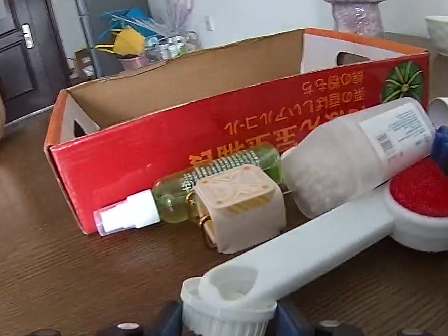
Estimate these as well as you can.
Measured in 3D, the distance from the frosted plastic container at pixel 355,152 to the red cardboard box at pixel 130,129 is 13.7 cm.
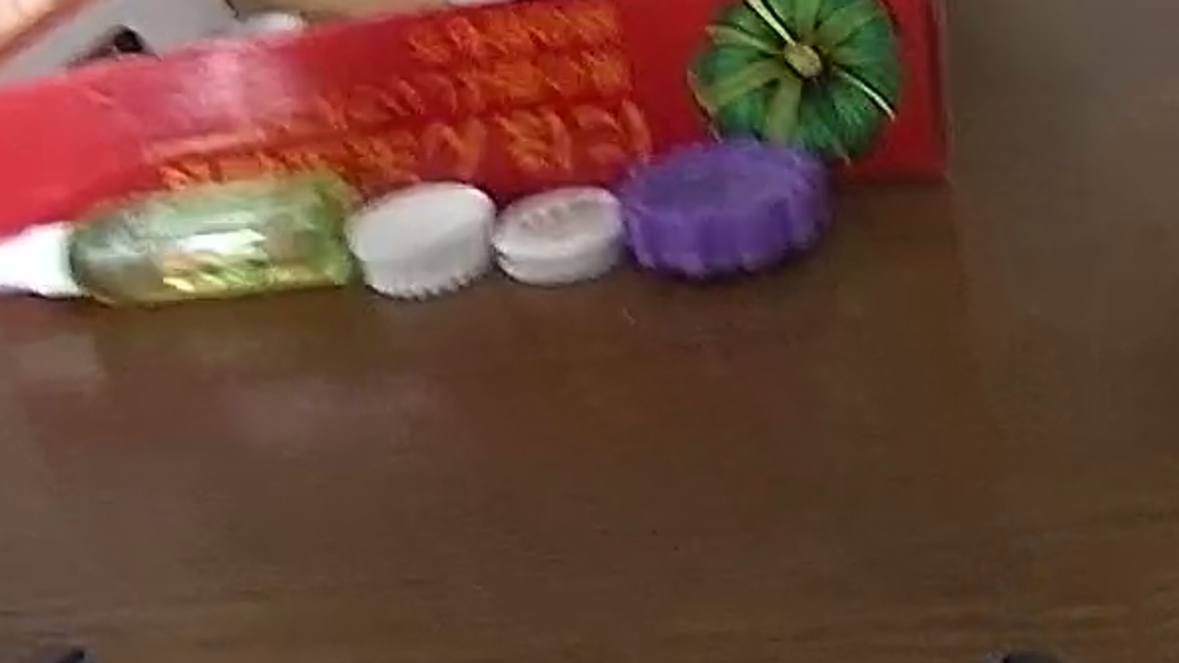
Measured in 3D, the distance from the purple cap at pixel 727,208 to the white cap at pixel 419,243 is 9.0 cm.
